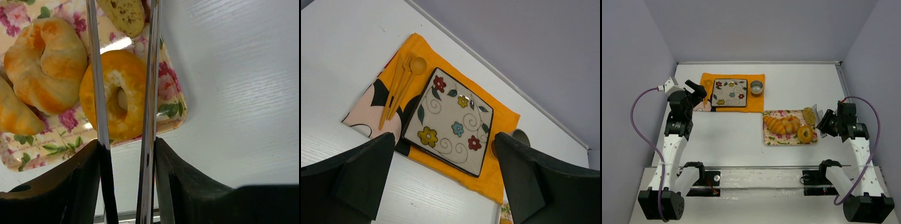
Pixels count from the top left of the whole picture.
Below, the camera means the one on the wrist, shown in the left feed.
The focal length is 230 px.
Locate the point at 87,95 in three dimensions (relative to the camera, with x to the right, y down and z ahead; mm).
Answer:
(-66, -18, 244)

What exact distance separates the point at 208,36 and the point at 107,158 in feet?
0.56

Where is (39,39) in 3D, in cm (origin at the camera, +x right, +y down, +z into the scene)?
(-12.7, -8.4, 26.0)

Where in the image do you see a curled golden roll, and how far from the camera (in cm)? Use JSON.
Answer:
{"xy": [47, 63], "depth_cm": 23.8}

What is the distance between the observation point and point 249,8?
22.3 cm

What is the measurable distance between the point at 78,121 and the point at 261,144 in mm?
220

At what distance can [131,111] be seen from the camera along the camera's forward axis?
24.3 cm

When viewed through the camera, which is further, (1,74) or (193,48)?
(1,74)

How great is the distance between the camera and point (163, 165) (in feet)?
0.33

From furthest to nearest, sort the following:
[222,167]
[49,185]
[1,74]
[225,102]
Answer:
[1,74] > [222,167] > [225,102] > [49,185]

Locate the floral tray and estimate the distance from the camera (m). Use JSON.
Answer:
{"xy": [180, 115], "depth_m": 0.262}

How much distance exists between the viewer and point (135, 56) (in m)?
0.24

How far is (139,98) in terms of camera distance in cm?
23.8

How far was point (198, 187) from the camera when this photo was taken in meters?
0.07

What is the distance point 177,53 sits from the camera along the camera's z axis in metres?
0.25

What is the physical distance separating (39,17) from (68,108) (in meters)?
0.12

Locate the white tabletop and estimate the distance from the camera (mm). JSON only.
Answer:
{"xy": [241, 56], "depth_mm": 238}

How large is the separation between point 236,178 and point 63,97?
0.718 ft

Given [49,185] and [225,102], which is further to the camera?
[225,102]

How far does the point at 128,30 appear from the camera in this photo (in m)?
0.23
